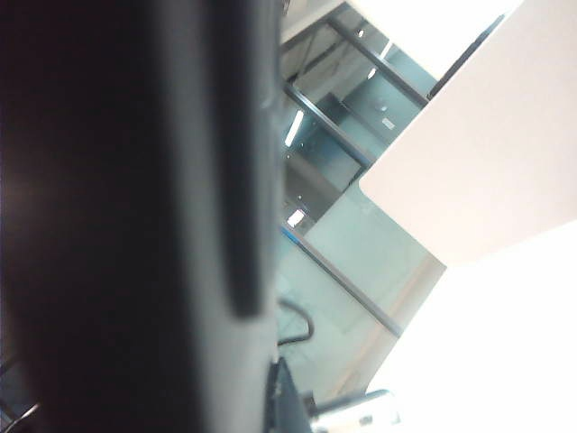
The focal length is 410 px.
pixel (494, 318) z distance from camera:
72 cm.
nearest to cam (pixel (540, 103)|pixel (514, 175)):
Pixel (540, 103).
pixel (481, 300) camera depth:
81 cm.
estimated 3D distance, pixel (481, 300) to pixel (379, 317):
282 cm.
pixel (561, 382) depth value:
48 cm.
less depth (pixel (379, 317) vs pixel (333, 41)):
Pixel (379, 317).
